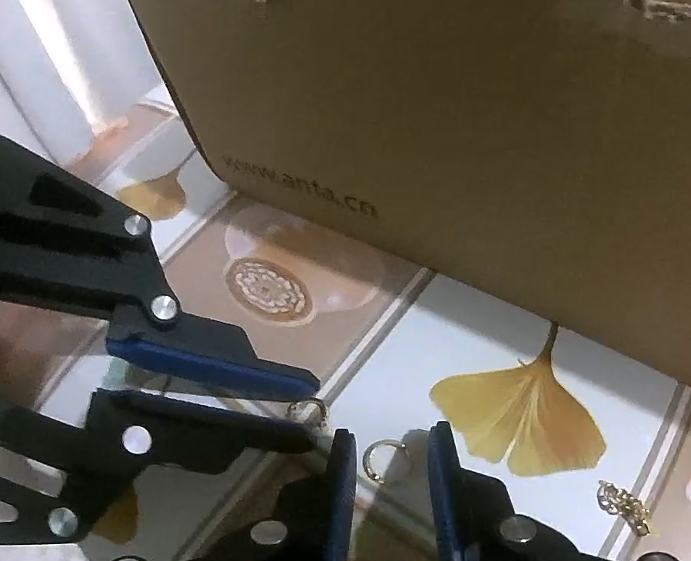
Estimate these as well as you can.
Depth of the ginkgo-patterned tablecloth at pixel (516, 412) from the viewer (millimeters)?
123
